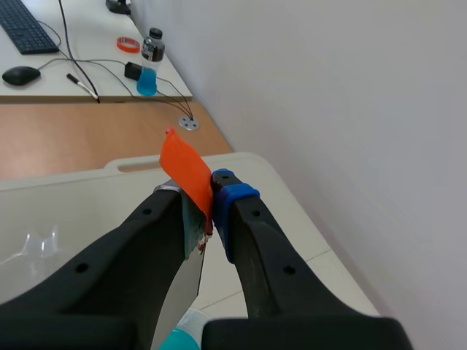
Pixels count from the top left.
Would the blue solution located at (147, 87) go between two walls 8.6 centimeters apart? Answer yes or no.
yes
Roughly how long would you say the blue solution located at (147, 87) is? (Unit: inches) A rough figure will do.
4
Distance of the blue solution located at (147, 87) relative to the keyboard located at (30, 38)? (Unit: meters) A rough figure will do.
0.41
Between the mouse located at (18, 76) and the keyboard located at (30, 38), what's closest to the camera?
mouse
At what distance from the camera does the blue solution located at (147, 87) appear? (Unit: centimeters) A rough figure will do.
98
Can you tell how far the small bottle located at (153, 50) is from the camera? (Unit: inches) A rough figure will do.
35
